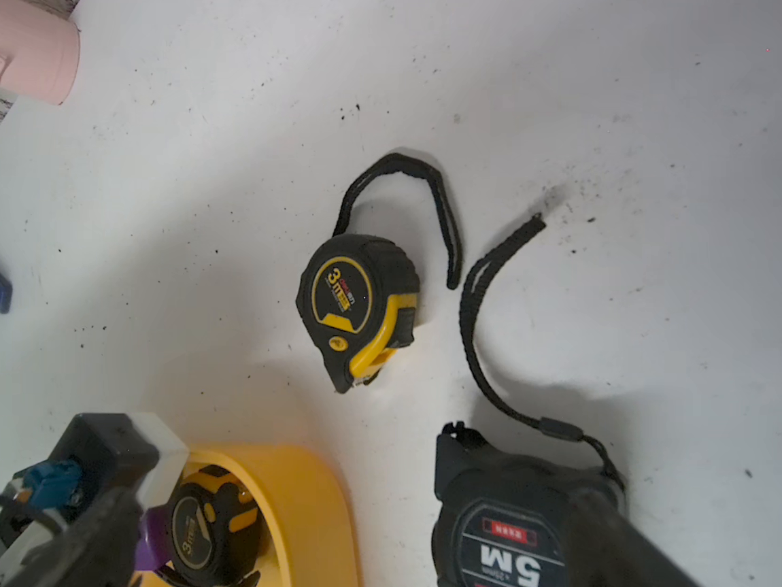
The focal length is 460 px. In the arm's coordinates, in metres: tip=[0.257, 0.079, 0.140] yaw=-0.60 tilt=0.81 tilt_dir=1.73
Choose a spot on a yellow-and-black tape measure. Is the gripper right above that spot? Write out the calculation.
Yellow-and-black tape measure: at (358, 294)
Spot straight below the gripper: (526, 401)
Offset right in the image: about -0.068 m
Offset up in the image: about 0.044 m
Image right, in the arm's axes = (cos(yaw), sin(yaw)) = (cos(-0.60), sin(-0.60)) = (0.825, -0.565)
Image up, in the arm's axes = (-sin(yaw), cos(yaw)) = (0.565, 0.825)
Move = offset right * image right + offset up * image up = -0.068 * (0.825, -0.565) + 0.044 * (0.565, 0.825) = (-0.031, 0.075) m
New position = tip + move = (0.257, 0.079) + (-0.031, 0.075) = (0.226, 0.154) m
Length of the move = sqrt((-0.031)^2 + 0.075^2) = 0.081 m
Lined up (within 0.02 m)? 0.081 >= 0.02, so no
